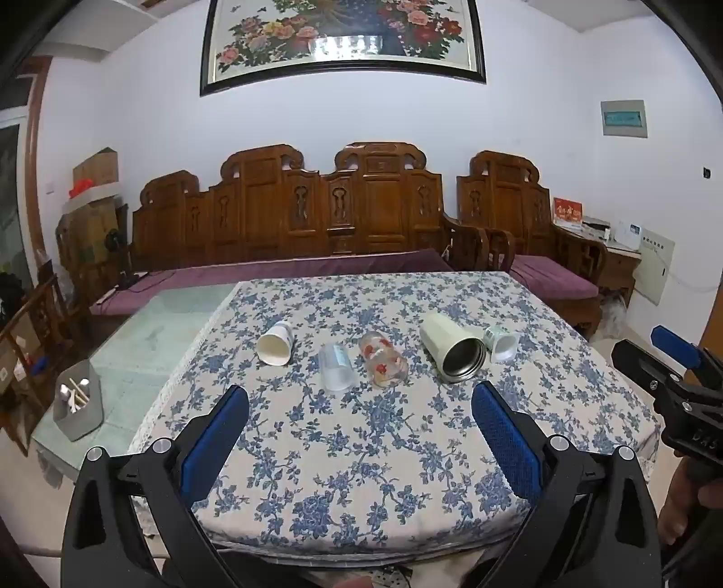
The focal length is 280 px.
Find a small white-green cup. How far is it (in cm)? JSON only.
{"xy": [501, 344], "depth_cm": 49.8}
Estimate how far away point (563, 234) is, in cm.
135.8
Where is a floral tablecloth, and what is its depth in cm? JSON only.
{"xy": [361, 452], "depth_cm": 34.8}
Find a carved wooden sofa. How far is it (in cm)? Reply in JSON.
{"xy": [324, 217], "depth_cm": 149.7}
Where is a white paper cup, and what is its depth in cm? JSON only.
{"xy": [274, 344], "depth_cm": 51.0}
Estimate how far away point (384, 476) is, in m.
0.314
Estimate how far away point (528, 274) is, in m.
1.162
